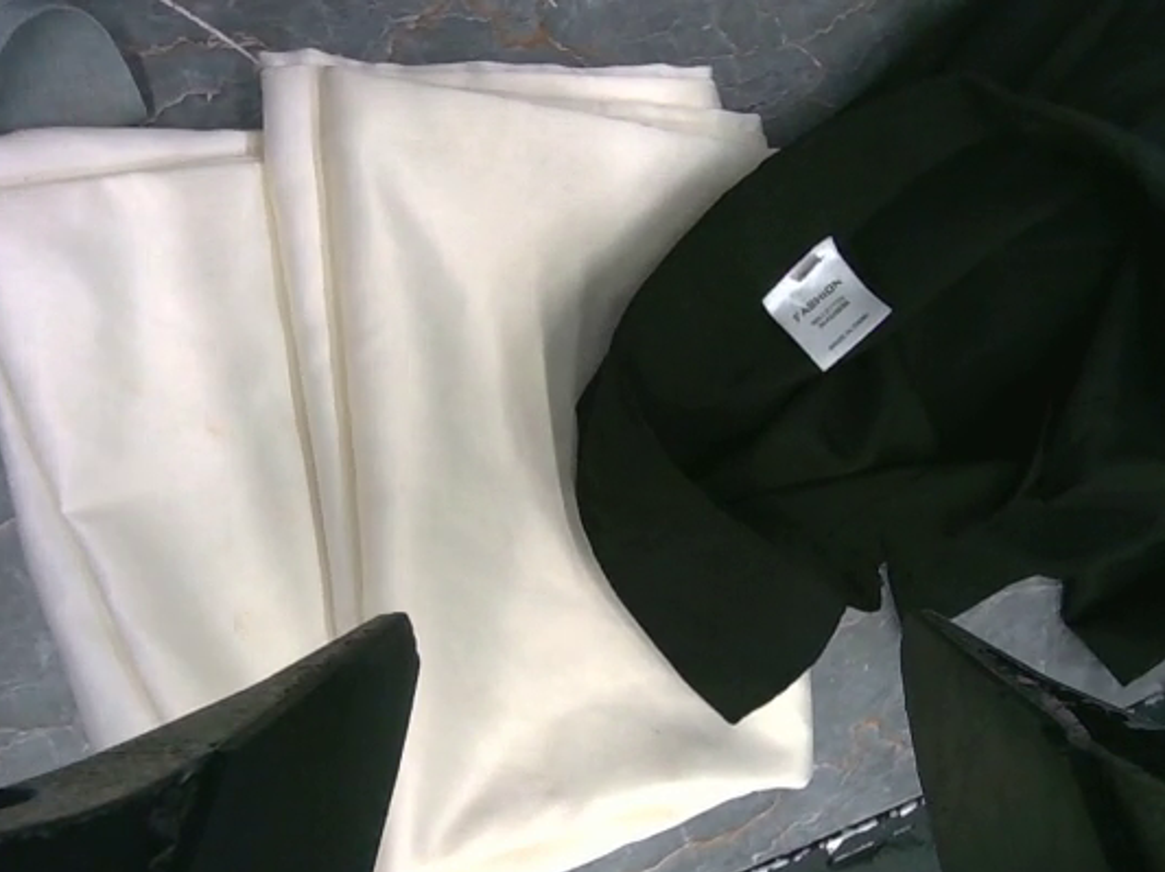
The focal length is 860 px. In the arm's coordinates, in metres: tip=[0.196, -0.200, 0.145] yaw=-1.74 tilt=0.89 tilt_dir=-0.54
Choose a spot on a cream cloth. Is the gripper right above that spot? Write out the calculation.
Cream cloth: pixel (287, 376)
Going straight down, the gripper lands at: (498, 563)
Offset right in the image ≈ -0.057 m
Offset up in the image ≈ 0.054 m
Image right, in the arm's axes = (cos(yaw), sin(yaw)) = (cos(-1.74), sin(-1.74)) = (-0.168, -0.986)
Image up, in the arm's axes = (-sin(yaw), cos(yaw)) = (0.986, -0.168)
Move = offset right × image right + offset up × image up = -0.057 × (-0.168, -0.986) + 0.054 × (0.986, -0.168) = (0.063, 0.047) m
Goal = tip + move = (0.196, -0.200) + (0.063, 0.047) = (0.259, -0.153) m
Distance to move = √(0.063² + 0.047²) = 0.079 m
Lined up (within 0.02 m)? 0.079 ≥ 0.02, so no
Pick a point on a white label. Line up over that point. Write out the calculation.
White label: pixel (820, 304)
Going straight down, the gripper lands at: (498, 563)
Offset right in the image ≈ 0.102 m
Offset up in the image ≈ 0.080 m
Image right, in the arm's axes = (cos(yaw), sin(yaw)) = (cos(-1.74), sin(-1.74)) = (-0.168, -0.986)
Image up, in the arm's axes = (-sin(yaw), cos(yaw)) = (0.986, -0.168)
Move = offset right × image right + offset up × image up = 0.102 × (-0.168, -0.986) + 0.080 × (0.986, -0.168) = (0.062, -0.114) m
Goal = tip + move = (0.196, -0.200) + (0.062, -0.114) = (0.258, -0.314) m
Distance to move = √(0.062² + (-0.114)²) = 0.130 m
Lined up before the move (within 0.02 m)? 0.130 ≥ 0.02, so no
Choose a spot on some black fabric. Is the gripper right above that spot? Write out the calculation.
Black fabric: pixel (1093, 197)
Going straight down, the gripper lands at: (498, 563)
Offset right in the image ≈ 0.190 m
Offset up in the image ≈ 0.117 m
Image right, in the arm's axes = (cos(yaw), sin(yaw)) = (cos(-1.74), sin(-1.74)) = (-0.168, -0.986)
Image up, in the arm's axes = (-sin(yaw), cos(yaw)) = (0.986, -0.168)
Move = offset right × image right + offset up × image up = 0.190 × (-0.168, -0.986) + 0.117 × (0.986, -0.168) = (0.083, -0.207) m
Goal = tip + move = (0.196, -0.200) + (0.083, -0.207) = (0.279, -0.407) m
Distance to move = √(0.083² + (-0.207)²) = 0.223 m
Lined up (within 0.02 m)? 0.223 ≥ 0.02, so no
